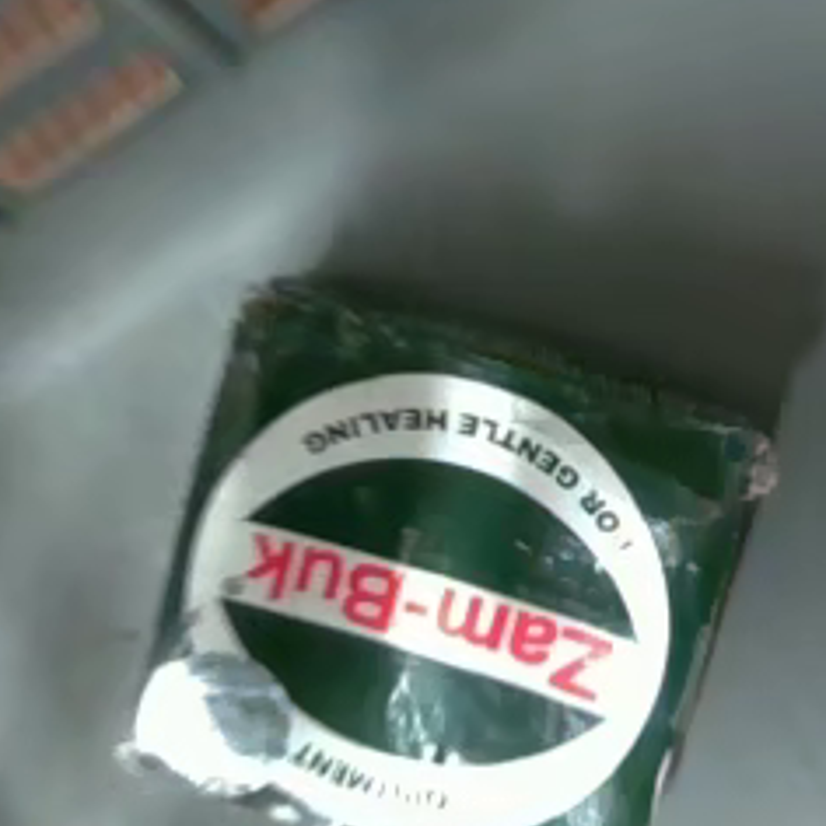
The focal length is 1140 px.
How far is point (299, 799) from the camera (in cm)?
13.8
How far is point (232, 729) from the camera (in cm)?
13.9
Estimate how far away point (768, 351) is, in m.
0.153
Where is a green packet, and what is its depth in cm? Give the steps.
Pixel: (467, 516)
Edge pixels: (191, 511), (693, 687)
Span in the image = √((693 − 191)² + (687 − 511)²) = 532 px
Actual span ≈ 6.3 cm
Distance = focal length × actual span ÷ span in the image = 1140 × 6.3 ÷ 532 = 13.5 cm
